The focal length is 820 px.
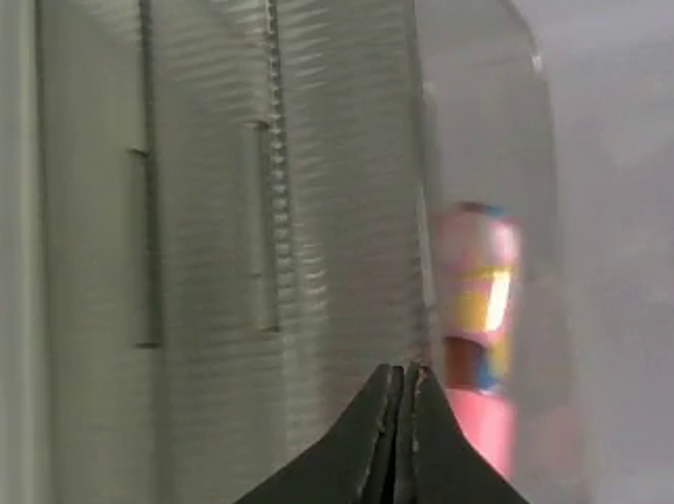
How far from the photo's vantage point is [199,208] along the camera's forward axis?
10.92 inches

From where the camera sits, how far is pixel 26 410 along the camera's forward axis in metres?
0.303

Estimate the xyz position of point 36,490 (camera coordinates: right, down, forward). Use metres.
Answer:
(-0.106, 0.085, 0.300)

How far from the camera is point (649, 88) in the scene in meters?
0.460

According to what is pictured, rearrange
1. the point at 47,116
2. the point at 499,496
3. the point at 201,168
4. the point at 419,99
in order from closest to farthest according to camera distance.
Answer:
the point at 499,496 → the point at 419,99 → the point at 201,168 → the point at 47,116

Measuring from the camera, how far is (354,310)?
0.813ft

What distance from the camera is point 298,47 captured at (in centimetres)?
27.5

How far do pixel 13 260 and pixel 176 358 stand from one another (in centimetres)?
8.2

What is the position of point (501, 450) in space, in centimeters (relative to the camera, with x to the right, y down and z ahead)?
(6.8, 8.2, 33.1)

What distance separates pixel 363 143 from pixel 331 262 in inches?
1.50

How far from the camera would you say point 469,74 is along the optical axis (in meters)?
0.412

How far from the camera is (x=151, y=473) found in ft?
0.886

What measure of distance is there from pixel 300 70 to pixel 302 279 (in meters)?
0.069

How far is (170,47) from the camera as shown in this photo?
0.987 feet

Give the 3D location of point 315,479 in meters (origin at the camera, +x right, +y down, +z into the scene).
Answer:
(-0.002, 0.026, 0.092)

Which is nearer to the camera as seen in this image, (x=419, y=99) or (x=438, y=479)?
(x=438, y=479)

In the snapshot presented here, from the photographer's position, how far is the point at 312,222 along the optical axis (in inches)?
10.18

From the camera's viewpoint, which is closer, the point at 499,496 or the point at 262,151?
the point at 499,496

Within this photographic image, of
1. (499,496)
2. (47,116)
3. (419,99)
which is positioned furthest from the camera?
(47,116)

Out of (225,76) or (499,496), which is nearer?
(499,496)

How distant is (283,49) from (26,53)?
0.390 ft

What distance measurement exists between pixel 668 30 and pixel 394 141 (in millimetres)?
289

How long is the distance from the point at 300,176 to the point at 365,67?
40mm
